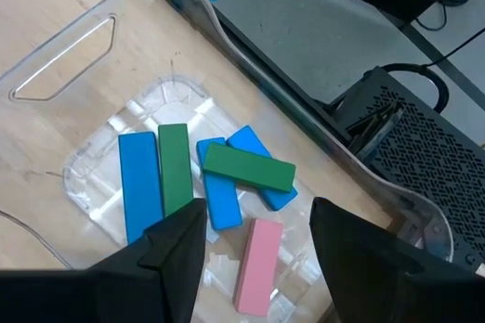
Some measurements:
If a cloth is pulled across the picture starting from the right edge, which gets covered first: the blue bar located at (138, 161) or the pink block located at (256, 275)? Answer in JSON.
=> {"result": "the pink block"}
If the long green block located at (263, 173) is handed over to where the blue bar sits, which way does it travel in the image, left or right? Answer in JSON.
=> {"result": "left"}
